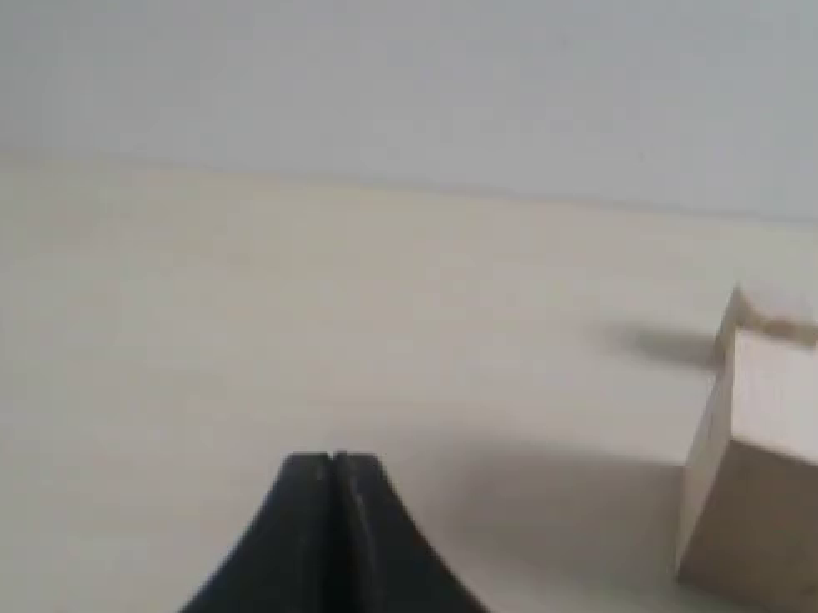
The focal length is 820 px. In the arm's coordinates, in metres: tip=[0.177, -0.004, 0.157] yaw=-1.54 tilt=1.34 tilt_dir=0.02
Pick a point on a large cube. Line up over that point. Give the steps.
Large cube: pixel (783, 483)
Going straight down, the gripper lands: below the image
Offset right in the image ≈ 0.178 m
Offset up in the image ≈ 0.141 m
Image right, in the arm's axes = (cos(yaw), sin(yaw)) = (cos(-1.54), sin(-1.54)) = (0.031, -1.000)
Image up, in the arm's axes = (-sin(yaw), cos(yaw)) = (1.000, 0.031)
Move = offset right × image right + offset up × image up = 0.178 × (0.031, -1.000) + 0.141 × (1.000, 0.031) = (0.147, -0.174) m
Goal = tip + move = (0.177, -0.004) + (0.147, -0.174) = (0.324, -0.178) m
Distance to move = √(0.147² + (-0.174)²) = 0.228 m
Lined up already (within 0.02 m)? 0.228 ≥ 0.02, so no
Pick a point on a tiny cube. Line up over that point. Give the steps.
Tiny cube: pixel (767, 318)
Going straight down, the gripper lands: below the image
Offset right in the image ≈ 0.260 m
Offset up in the image ≈ 0.307 m
Image right, in the arm's axes = (cos(yaw), sin(yaw)) = (cos(-1.54), sin(-1.54)) = (0.031, -1.000)
Image up, in the arm's axes = (-sin(yaw), cos(yaw)) = (1.000, 0.031)
Move = offset right × image right + offset up × image up = 0.260 × (0.031, -1.000) + 0.307 × (1.000, 0.031) = (0.315, -0.250) m
Goal = tip + move = (0.177, -0.004) + (0.315, -0.250) = (0.492, -0.254) m
Distance to move = √(0.315² + (-0.250)²) = 0.402 m
Lined up already (within 0.02 m)? 0.402 ≥ 0.02, so no
